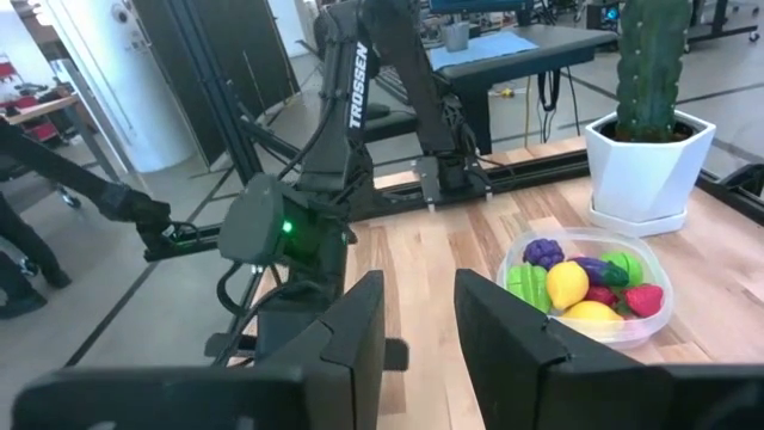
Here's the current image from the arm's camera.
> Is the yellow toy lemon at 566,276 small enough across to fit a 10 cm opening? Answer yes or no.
yes
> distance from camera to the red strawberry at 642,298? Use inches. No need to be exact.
15 in
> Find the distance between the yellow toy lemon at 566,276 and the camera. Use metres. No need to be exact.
0.41 m
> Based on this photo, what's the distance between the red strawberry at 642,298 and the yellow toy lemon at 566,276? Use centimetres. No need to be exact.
7 cm
